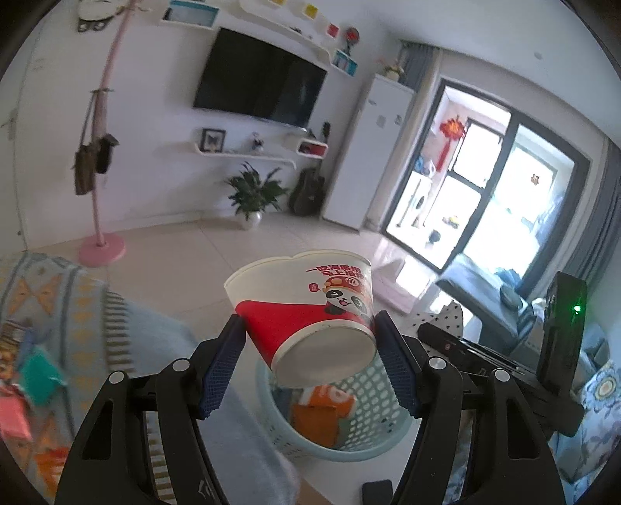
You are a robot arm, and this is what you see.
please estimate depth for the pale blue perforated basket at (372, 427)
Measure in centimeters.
about 34.0 centimeters
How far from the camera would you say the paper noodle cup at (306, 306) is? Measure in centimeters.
about 9.9 centimeters
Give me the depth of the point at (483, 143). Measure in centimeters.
about 269.2 centimeters
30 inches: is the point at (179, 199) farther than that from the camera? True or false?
true
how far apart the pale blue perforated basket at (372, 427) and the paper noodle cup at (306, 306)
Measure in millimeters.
about 391 millimeters
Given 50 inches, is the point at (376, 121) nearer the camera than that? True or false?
false
